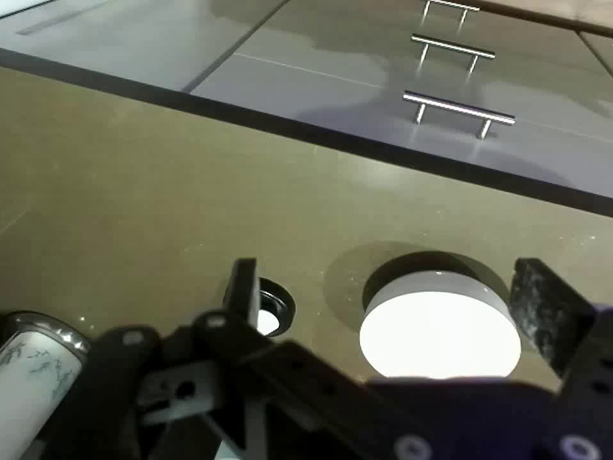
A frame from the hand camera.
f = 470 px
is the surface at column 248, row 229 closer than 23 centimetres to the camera no
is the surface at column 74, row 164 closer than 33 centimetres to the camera no
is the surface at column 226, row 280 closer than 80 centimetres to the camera yes
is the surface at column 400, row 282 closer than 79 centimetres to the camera yes
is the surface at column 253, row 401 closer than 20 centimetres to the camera yes
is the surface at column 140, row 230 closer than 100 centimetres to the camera yes
